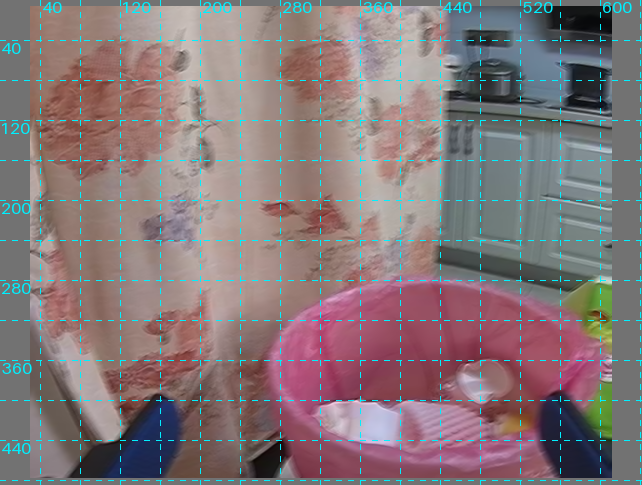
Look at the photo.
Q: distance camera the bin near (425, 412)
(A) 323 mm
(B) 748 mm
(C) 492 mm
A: A
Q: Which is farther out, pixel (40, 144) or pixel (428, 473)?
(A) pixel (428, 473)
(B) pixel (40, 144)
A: B
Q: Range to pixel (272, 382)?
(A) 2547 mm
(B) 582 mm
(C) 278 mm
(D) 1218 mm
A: C
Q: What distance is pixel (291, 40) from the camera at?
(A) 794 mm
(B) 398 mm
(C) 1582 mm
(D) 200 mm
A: B
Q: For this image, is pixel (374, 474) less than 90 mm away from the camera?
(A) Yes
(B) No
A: B
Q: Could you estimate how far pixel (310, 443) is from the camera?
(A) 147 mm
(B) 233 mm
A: B
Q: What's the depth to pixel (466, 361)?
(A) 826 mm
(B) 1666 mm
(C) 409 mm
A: C
